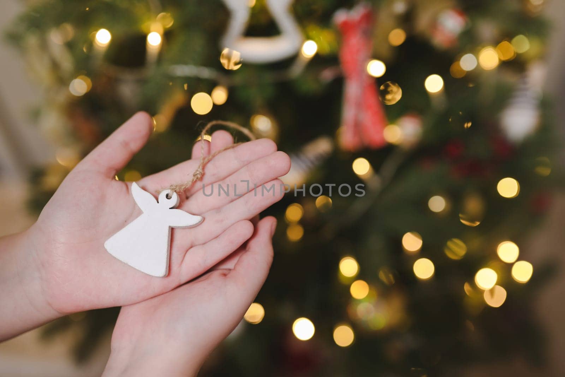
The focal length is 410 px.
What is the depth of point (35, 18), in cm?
29.4
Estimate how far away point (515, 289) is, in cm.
42.7
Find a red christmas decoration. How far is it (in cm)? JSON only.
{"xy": [359, 81], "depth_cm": 32.7}
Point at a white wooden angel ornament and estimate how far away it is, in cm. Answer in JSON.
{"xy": [150, 231], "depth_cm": 25.6}
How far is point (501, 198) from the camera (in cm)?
42.5
